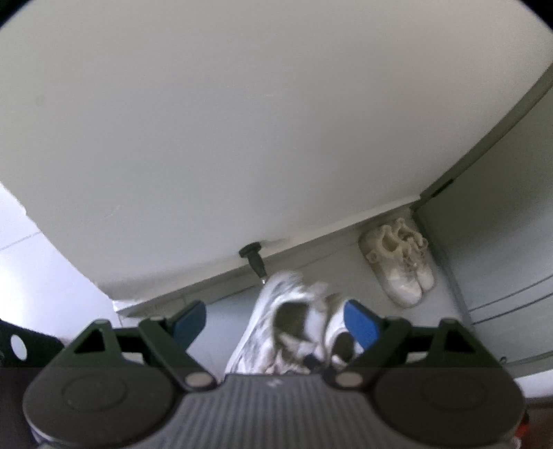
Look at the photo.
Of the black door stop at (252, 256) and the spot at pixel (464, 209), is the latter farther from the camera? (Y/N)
Y
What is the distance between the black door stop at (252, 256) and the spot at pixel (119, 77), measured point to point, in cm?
32.3 cm
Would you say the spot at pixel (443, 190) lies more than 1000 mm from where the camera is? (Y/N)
N
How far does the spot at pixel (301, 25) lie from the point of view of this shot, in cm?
11.5 cm
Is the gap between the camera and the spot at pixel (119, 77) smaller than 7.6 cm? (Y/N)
N
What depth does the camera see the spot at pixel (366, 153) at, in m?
0.313 m
